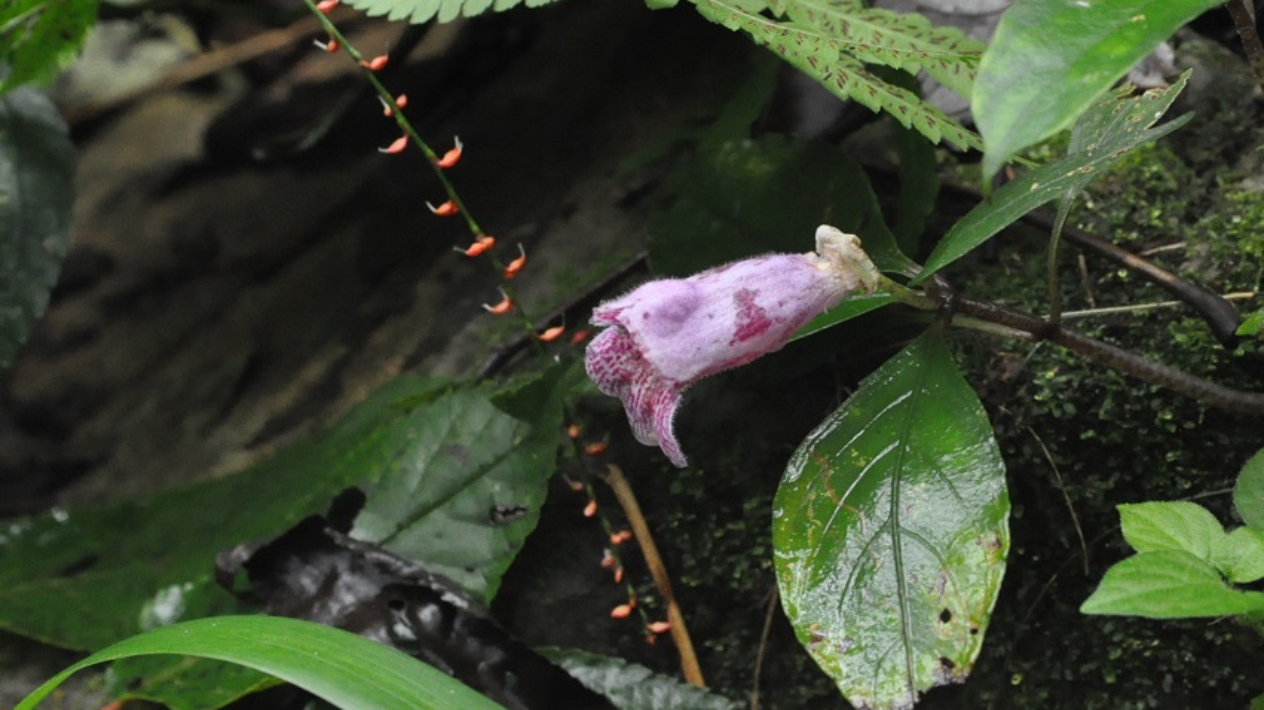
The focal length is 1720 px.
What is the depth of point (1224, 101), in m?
0.287
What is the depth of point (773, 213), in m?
0.265
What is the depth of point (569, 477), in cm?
27.7
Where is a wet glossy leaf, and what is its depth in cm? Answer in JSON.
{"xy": [896, 533], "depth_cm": 22.2}
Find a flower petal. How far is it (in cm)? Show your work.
Location: (636, 389)
Endpoints: (597, 334), (686, 464)
Span in the image = √((686 - 597)² + (464 - 334)²) = 158 px
True span ≈ 2.1 cm
Depth = focal length × true span / span in the image = 1720 × 2.1 / 158 = 22.9 cm
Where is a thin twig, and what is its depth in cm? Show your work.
Location: (657, 574)
Endpoints: (612, 464), (701, 684)
Span in the image = √((701 - 612)² + (684 - 464)²) = 237 px
True span ≈ 3.7 cm
Depth = focal length × true span / span in the image = 1720 × 3.7 / 237 = 26.9 cm
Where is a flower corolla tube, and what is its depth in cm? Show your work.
Location: (713, 327)
Endpoints: (600, 386), (862, 250)
Span in the image = √((862 - 600)² + (386 - 250)²) = 295 px
True span ≈ 3.9 cm
Depth = focal length × true span / span in the image = 1720 × 3.9 / 295 = 22.7 cm
